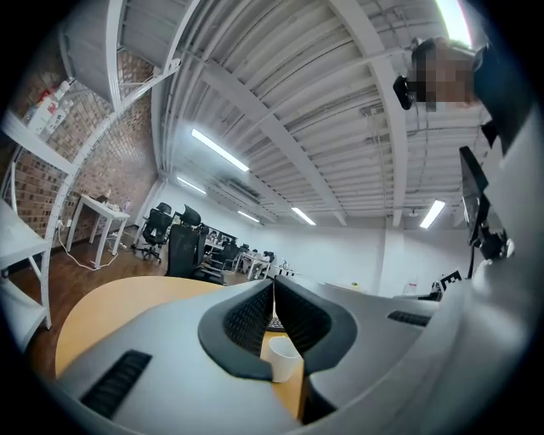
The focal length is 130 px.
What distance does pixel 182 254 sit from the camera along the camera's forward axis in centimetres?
102.5

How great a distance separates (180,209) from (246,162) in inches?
123.60

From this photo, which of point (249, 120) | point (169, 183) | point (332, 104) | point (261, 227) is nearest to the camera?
point (332, 104)

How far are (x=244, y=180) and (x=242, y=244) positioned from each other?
2.797m

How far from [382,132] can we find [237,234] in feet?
16.430

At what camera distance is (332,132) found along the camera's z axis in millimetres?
1604

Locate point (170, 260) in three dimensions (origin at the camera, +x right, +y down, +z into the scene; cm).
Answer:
(-84.5, 36.0, 85.7)

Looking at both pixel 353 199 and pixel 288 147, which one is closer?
pixel 288 147

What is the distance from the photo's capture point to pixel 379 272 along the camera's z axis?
270.8 cm

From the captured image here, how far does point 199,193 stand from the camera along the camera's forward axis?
4.196 m

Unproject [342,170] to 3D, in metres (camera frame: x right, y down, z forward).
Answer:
(1.335, -0.902, 2.238)

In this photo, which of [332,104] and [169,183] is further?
[169,183]

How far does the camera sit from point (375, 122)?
3.923 feet

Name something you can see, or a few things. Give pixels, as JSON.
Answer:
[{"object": "cup", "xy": [283, 359]}]

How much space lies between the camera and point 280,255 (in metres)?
4.810

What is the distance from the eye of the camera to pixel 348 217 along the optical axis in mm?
3811

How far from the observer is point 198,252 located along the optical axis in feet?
5.099

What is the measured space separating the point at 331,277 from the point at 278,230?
2660mm
